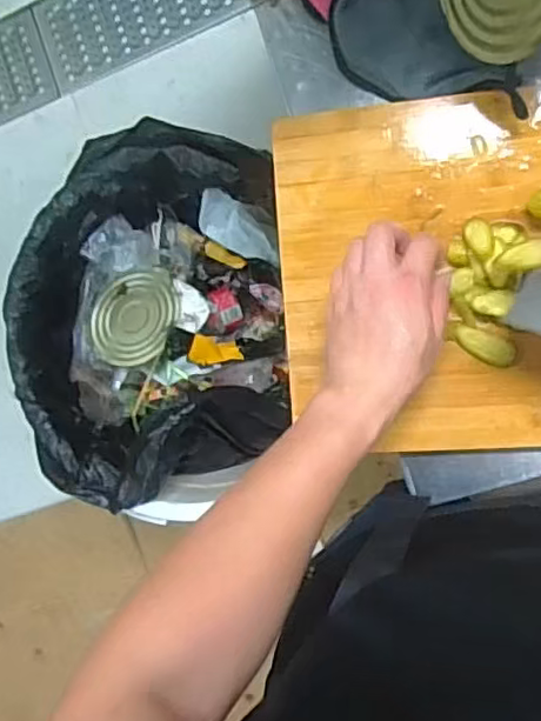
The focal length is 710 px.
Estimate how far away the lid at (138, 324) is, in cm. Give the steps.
Opposite edges: (133, 271), (133, 368)
Physical size ≈ 13.8 cm
Size in pixels = 368 - 271 = 97 px
Distance = focal length · physical size / size in pixels = 710 · 13.8 / 97 = 101.0 cm
